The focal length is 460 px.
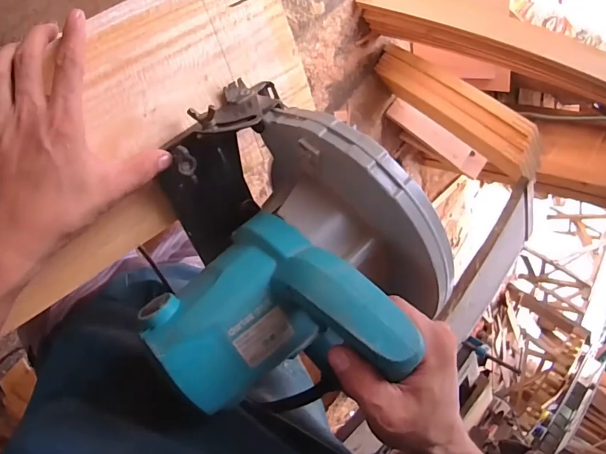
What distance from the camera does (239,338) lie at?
28.4 centimetres

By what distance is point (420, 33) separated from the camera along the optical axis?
1.511 meters

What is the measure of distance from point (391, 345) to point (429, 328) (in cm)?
3.6

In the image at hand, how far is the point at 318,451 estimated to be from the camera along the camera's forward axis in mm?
290

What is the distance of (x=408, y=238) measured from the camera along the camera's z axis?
300 mm

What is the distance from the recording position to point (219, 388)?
0.926 feet

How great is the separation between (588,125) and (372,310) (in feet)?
7.503

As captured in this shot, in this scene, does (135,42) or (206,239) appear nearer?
(135,42)

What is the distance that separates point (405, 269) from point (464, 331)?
1112mm

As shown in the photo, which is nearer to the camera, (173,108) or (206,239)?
(173,108)

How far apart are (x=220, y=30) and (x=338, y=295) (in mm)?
226

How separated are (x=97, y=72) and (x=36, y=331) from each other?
1.205ft

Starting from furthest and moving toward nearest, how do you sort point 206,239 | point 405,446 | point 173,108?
point 206,239 → point 173,108 → point 405,446

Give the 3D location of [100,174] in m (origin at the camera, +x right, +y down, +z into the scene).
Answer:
(-0.133, -0.034, 0.278)

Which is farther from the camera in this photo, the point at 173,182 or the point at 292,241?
the point at 173,182

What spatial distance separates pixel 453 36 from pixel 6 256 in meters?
1.504

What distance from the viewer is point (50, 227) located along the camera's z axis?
25.0 cm

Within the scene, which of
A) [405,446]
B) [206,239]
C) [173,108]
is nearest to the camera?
[405,446]

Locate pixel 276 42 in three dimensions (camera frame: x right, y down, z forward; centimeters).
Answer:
(-2.0, -16.1, 37.5)

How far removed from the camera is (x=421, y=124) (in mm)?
1791

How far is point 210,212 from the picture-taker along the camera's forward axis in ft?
1.279

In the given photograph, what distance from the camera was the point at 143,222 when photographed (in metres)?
0.353

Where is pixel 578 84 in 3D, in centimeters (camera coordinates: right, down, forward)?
(101.6, -45.4, 135.5)
